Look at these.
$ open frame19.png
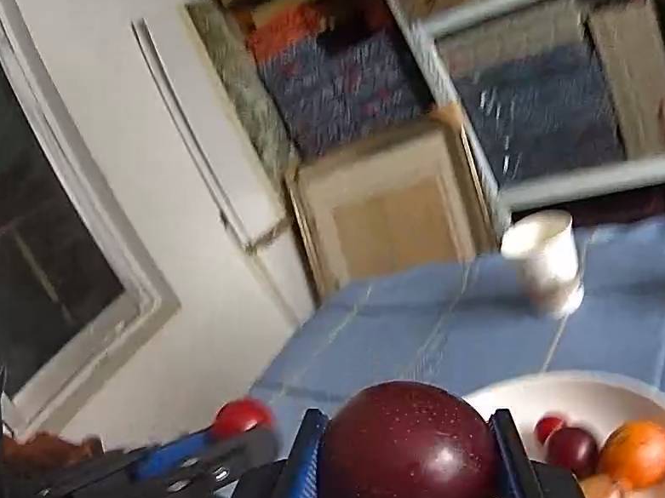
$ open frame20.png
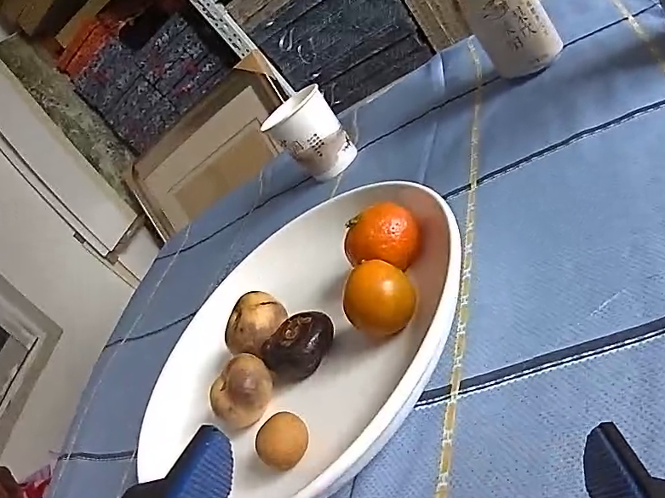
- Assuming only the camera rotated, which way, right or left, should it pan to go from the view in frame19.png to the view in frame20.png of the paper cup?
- right
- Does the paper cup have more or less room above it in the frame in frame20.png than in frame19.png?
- less
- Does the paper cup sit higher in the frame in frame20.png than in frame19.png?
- yes
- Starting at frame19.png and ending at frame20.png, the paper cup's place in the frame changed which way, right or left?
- left
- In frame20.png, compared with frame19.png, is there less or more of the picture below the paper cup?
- more
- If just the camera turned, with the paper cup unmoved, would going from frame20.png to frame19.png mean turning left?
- yes
